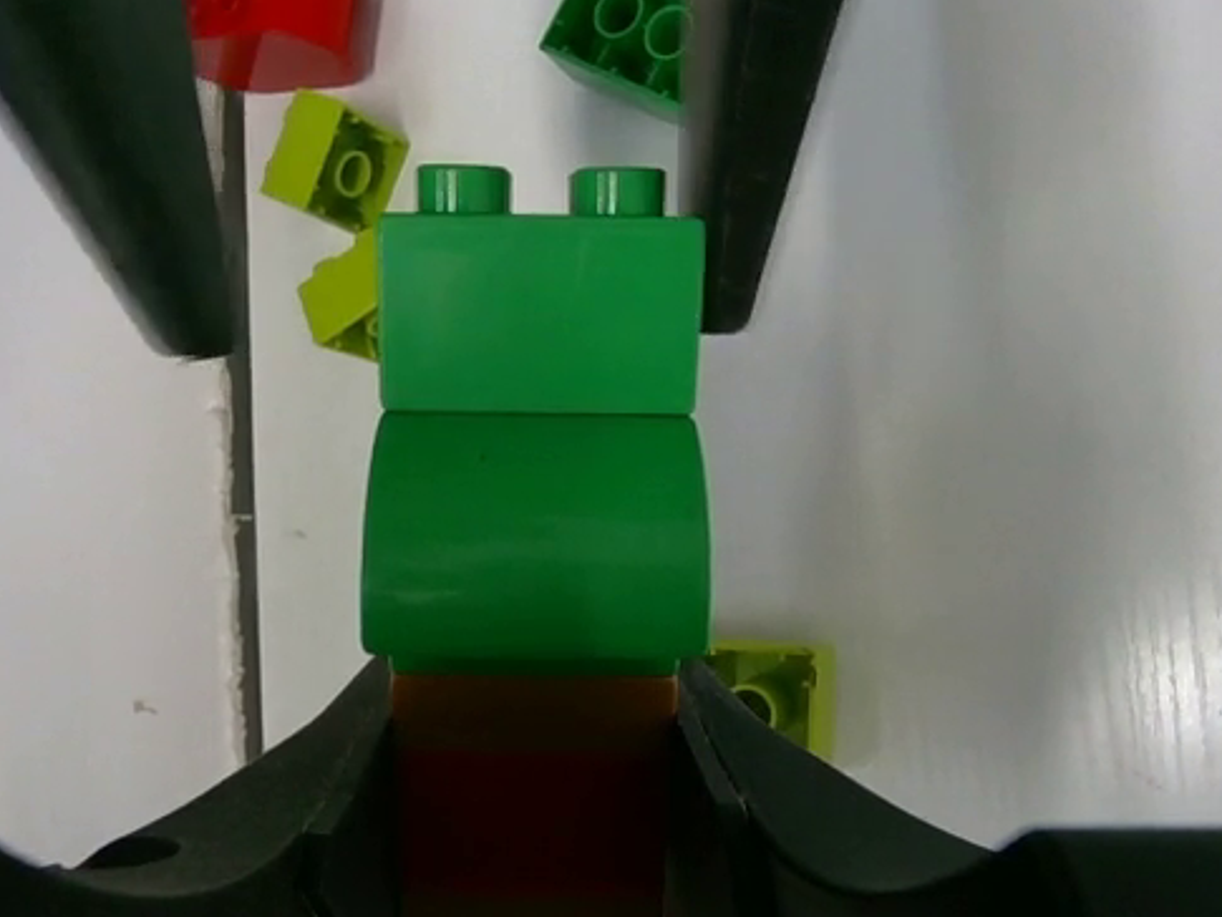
To tow the green end brick @ column 341, row 288 toward the nearer side edge of the picture, do you pull it right?
no
Viewed in portrait after an anticlockwise quarter-turn, does the green lego @ column 336, row 162 lie toward the top or bottom?
bottom
